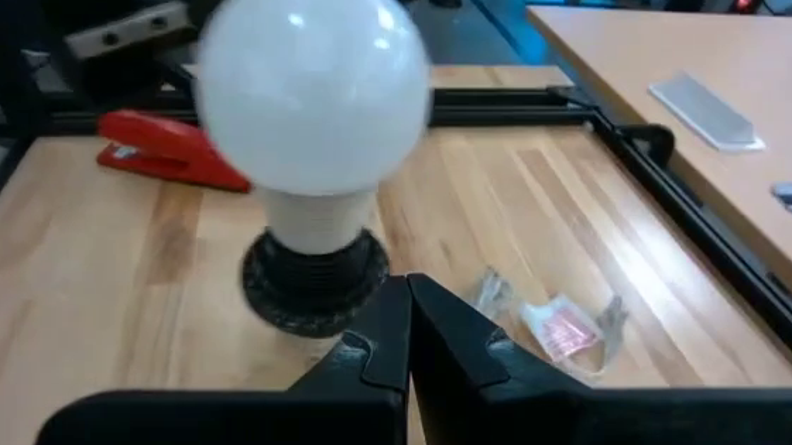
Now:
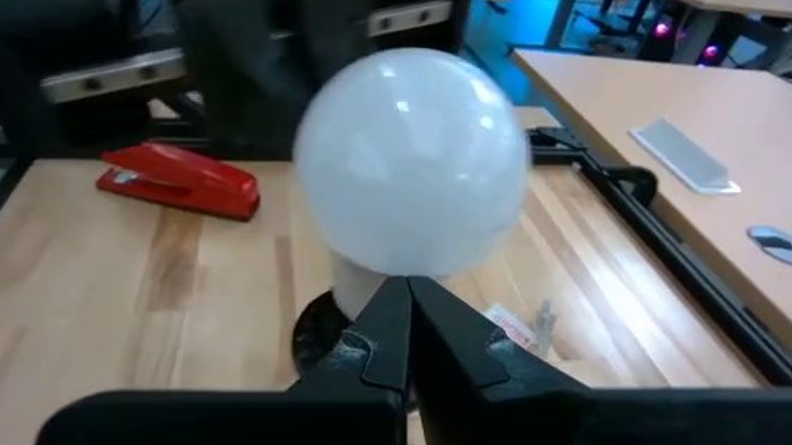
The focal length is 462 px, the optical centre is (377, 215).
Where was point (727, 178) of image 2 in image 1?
[751, 133]
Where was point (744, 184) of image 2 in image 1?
[770, 139]
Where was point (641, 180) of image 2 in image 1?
[656, 137]
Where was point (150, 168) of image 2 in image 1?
[147, 142]
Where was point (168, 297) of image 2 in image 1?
[167, 270]
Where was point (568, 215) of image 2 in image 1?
[578, 177]
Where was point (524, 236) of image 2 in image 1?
[531, 200]
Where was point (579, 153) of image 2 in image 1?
[591, 112]
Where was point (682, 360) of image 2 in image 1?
[694, 325]
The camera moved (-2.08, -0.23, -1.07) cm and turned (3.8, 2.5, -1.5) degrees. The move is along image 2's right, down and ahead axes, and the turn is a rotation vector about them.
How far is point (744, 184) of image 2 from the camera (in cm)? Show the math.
In image 1: (770, 139)
Lens distortion: small
Without the rotation = (770, 139) rotated by (-3.8, -2.5, 1.5) degrees = (735, 182)
Parallax in x = 735 - 744 = -9 px, too small to triangulate
Depth by eye ≈ 70.5 cm
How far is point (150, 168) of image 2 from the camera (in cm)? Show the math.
In image 1: (147, 142)
Lens distortion: small
Without the rotation = (147, 142) rotated by (-3.8, -2.5, 1.5) degrees = (125, 165)
Parallax in x = 125 - 150 = -25 px
Pixels from centre = 125 - 377 = -252 px
Depth = (focal length × move right - pixels from centre × move ahead) / parallax = (462 × (-2.08) - (-252) × (-1.07)) / (-25) = (-960.96 - 269.64) / (-25) = -1230.6 / (-25) = 49.2 cm
